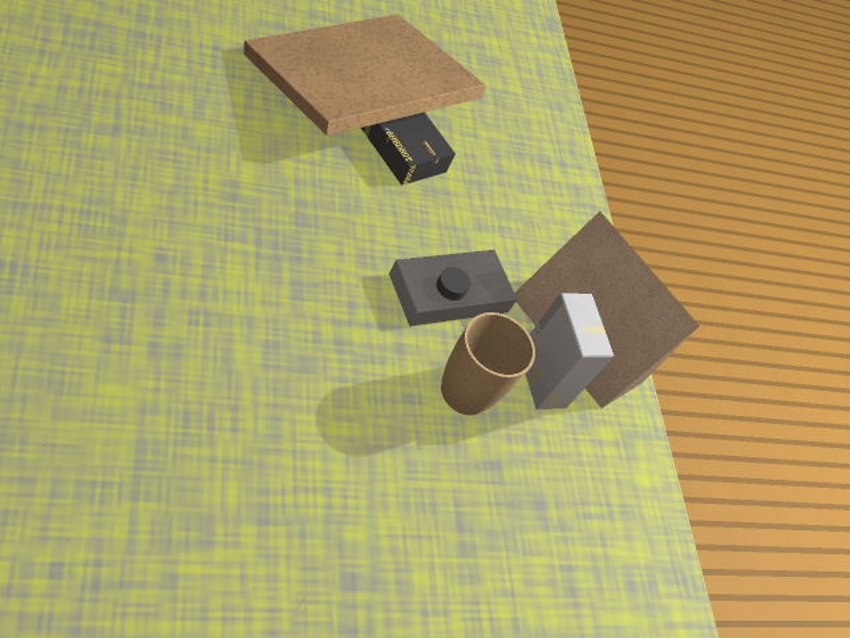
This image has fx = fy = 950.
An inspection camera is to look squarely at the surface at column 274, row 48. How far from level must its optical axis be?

~76°

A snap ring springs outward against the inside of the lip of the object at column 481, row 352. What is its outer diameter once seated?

~43 millimeters

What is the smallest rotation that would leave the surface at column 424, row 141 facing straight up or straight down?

~0°

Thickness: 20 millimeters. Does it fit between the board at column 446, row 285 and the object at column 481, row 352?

yes

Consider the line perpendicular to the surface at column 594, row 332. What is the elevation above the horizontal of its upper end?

~90°

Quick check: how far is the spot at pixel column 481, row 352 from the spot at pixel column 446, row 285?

~52 millimeters

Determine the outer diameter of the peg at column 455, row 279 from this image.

~22 millimeters

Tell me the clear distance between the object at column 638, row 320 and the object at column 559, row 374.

~5 millimeters

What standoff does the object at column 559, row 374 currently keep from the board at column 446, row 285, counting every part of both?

~30 millimeters

